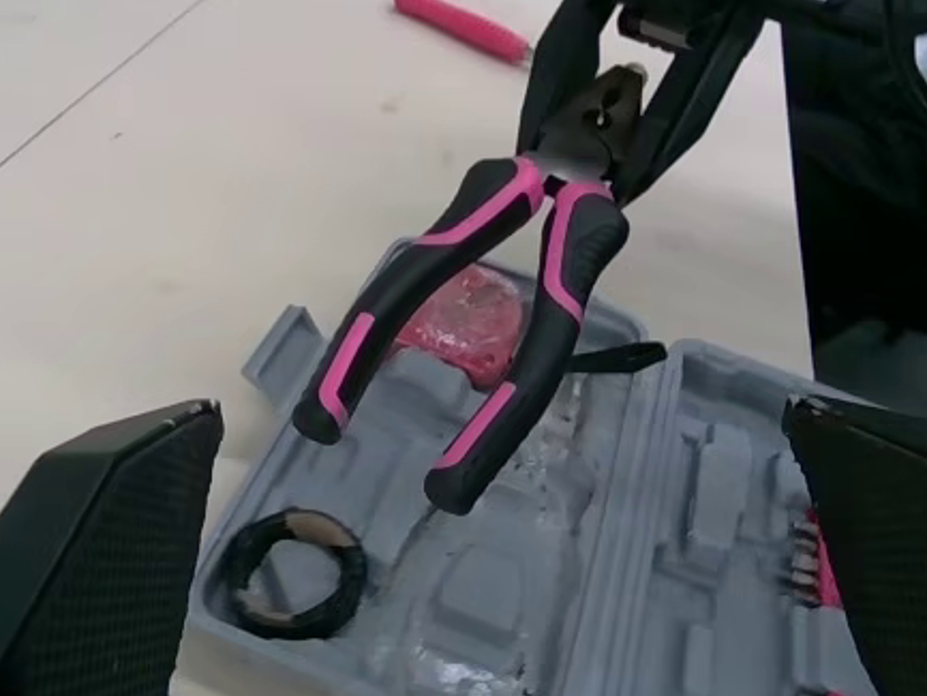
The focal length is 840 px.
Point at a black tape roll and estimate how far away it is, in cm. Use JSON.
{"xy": [294, 525], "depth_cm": 27.5}
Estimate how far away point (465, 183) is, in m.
0.24
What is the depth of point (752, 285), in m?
0.44
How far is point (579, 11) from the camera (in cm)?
27.3
